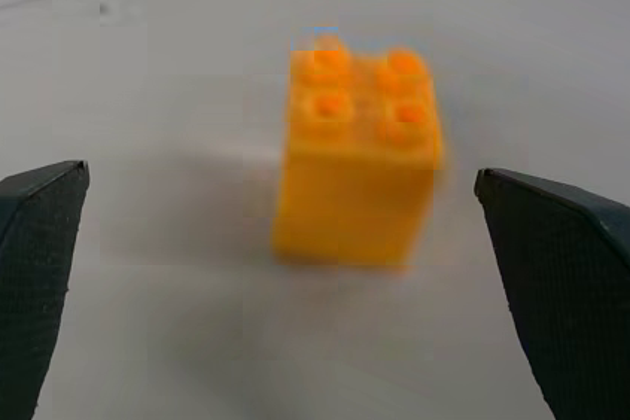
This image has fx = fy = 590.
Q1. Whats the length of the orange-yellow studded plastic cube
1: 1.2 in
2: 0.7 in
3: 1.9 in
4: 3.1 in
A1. 3

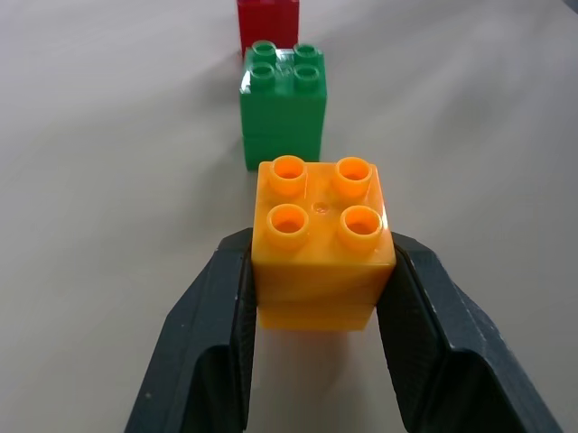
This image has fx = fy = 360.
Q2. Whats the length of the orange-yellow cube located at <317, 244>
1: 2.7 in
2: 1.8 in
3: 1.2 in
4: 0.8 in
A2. 2

